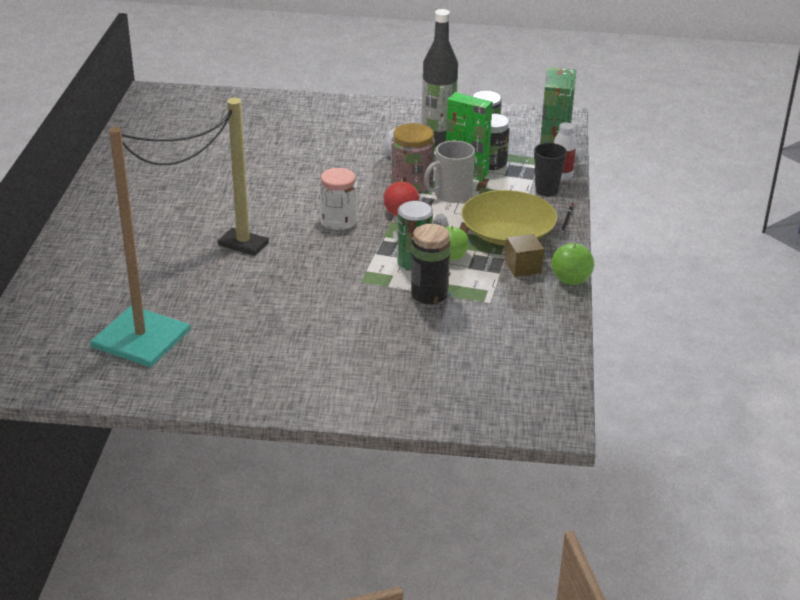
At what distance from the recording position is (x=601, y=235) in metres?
3.922

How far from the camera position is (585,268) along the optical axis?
7.979ft

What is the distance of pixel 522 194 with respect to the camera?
2.665m

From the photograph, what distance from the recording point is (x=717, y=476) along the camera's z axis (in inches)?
121.07

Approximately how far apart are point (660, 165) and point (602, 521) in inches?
65.57

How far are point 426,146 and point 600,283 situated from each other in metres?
1.183

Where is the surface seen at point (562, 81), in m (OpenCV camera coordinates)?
(0.343, -0.461, 2.773)

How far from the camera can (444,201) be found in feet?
8.895

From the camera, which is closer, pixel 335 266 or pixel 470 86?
pixel 335 266

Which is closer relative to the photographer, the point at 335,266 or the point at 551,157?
the point at 335,266

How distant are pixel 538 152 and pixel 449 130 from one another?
0.192 metres

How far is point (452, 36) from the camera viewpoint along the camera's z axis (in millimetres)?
5070

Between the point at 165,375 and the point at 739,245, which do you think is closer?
the point at 165,375

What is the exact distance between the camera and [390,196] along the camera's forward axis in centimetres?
262.4

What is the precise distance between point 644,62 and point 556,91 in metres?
2.275

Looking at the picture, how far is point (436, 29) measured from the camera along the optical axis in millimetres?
2768

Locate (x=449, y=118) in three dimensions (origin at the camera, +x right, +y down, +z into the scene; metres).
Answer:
(0.103, -0.378, 2.735)
